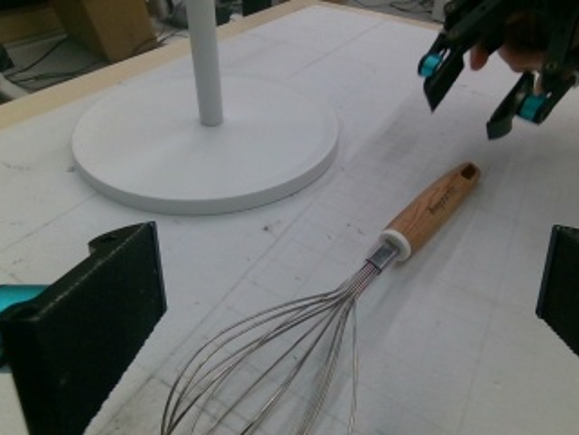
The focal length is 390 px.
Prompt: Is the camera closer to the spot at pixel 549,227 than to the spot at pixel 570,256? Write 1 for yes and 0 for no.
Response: 0

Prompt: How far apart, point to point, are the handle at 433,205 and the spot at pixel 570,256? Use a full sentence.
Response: Taking depth into account, the handle at 433,205 and the spot at pixel 570,256 are 15.2 centimeters apart.

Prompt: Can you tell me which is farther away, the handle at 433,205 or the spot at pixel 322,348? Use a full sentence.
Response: Of the pair the handle at 433,205 and the spot at pixel 322,348, the one farther out is the handle at 433,205.

